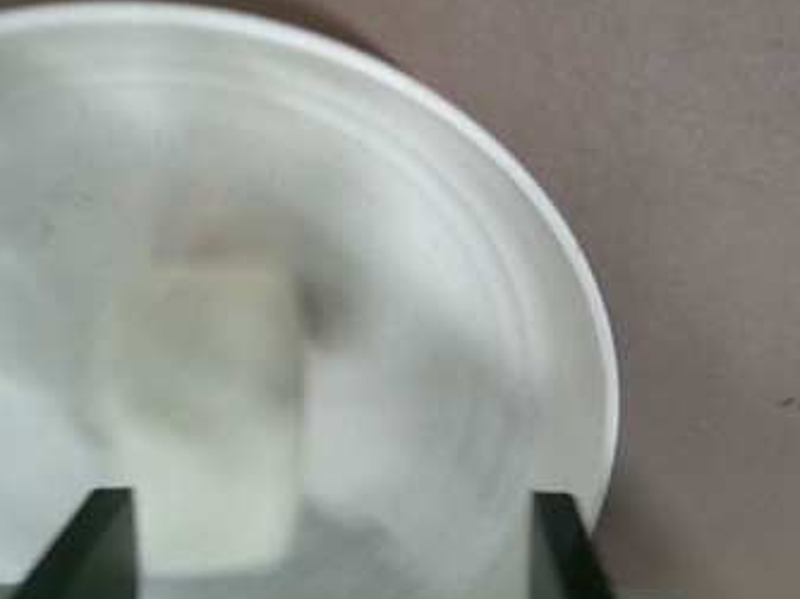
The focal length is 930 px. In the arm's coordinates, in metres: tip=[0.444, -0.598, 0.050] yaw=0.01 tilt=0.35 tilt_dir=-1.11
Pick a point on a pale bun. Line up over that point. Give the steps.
Pale bun: at (209, 408)
Going straight down, the gripper lands at: (313, 452)
Error right in the picture ~ -0.020 m
Error up in the picture ~ 0.014 m
Picture right, in the arm's axes = (cos(yaw), sin(yaw)) = (cos(0.01), sin(0.01)) = (1.000, 0.010)
Picture up, in the arm's axes = (-sin(yaw), cos(yaw)) = (-0.010, 1.000)
Move = error right * picture right + error up * picture up = -0.020 * (1.000, 0.010) + 0.014 * (-0.010, 1.000) = (-0.020, 0.014) m
Target = tip + move = (0.444, -0.598) + (-0.020, 0.014) = (0.424, -0.584) m
Length of the move = sqrt((-0.020)**2 + 0.014**2) = 0.024 m
Lined up to begin with (within 0.02 m)? 0.024 >= 0.02, so no
